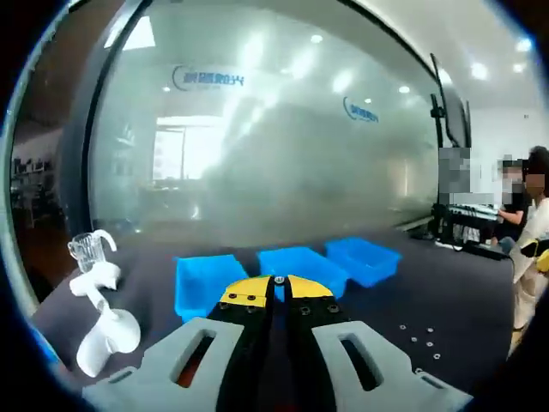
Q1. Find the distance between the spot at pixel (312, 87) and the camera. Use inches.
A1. 23.1 inches

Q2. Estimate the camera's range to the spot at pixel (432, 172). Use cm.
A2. 107.1 centimeters

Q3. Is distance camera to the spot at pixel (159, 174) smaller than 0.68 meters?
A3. Yep

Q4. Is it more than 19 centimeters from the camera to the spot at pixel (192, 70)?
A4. Yep

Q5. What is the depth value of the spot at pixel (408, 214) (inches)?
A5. 37.0 inches

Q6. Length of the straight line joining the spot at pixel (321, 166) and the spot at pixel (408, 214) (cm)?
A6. 76.4 centimeters

